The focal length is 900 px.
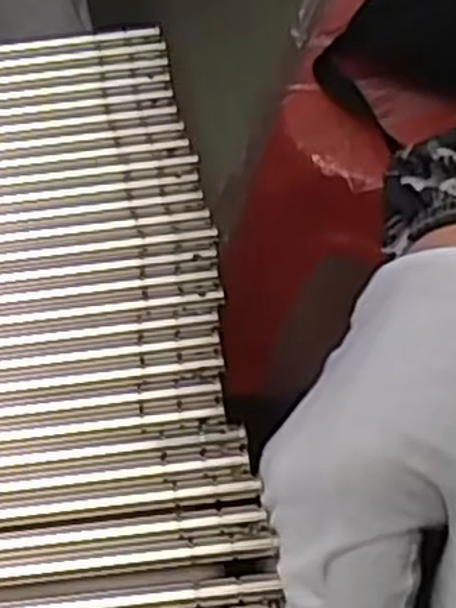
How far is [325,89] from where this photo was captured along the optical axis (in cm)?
69.3

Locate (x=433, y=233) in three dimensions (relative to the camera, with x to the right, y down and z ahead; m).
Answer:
(0.061, -0.021, 0.284)

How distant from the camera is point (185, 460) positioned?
0.264 metres

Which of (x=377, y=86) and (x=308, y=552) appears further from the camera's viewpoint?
(x=377, y=86)

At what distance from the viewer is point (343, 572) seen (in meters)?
0.226

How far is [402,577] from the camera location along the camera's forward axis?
0.739 ft

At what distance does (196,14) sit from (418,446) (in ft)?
3.842

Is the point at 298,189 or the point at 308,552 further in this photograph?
the point at 298,189

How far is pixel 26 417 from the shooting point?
267 millimetres

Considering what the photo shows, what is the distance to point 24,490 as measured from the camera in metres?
0.256

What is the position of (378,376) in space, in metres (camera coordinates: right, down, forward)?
(0.038, 0.019, 0.241)

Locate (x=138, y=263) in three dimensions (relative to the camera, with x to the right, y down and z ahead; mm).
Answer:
(-30, -13, 299)

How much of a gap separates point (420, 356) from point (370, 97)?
0.481m

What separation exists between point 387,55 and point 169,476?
505 mm

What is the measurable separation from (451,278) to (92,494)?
11.8 cm

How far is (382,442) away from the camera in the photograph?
228mm

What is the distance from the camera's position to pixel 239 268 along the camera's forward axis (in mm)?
720

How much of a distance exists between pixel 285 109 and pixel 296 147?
0.037 m

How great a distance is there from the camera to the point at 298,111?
2.252 feet

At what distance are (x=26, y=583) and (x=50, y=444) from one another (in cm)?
4.1
